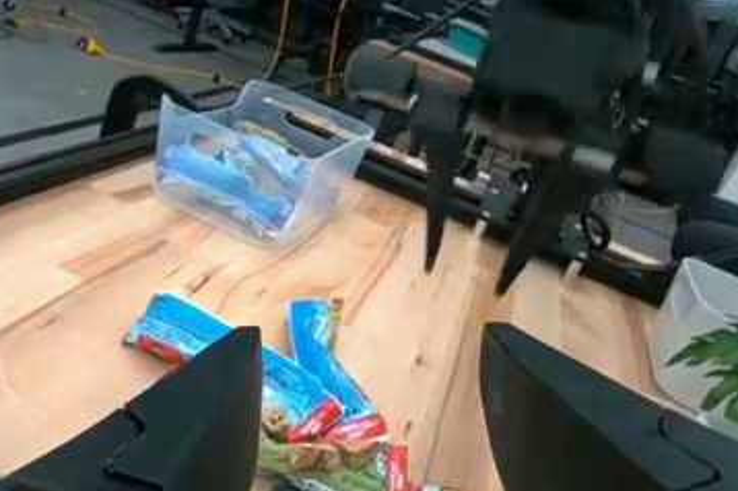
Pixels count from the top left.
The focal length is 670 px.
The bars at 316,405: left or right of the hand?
Left.
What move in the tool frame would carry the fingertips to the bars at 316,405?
1.1 cm left, then 14.0 cm down, then 19.6 cm forward.
